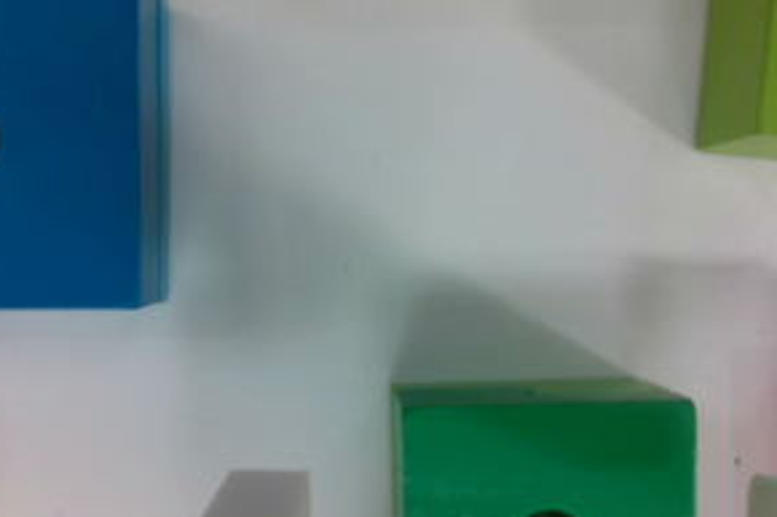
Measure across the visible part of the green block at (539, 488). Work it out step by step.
Physical size ≈ 6.0 cm
Opposite edges: (395, 488), (695, 488)
Apparent size = 695 − 395 = 300 px
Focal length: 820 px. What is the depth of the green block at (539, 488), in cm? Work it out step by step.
Distance = focal length × physical size / apparent size = 820 × 6.0 / 300 = 16.4 cm
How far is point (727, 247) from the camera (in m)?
0.20
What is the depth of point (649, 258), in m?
0.20
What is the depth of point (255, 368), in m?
0.19
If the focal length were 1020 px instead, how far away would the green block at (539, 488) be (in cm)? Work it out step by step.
Distance = focal length × physical size / apparent size = 1020 × 6.0 / 300 = 20.4 cm
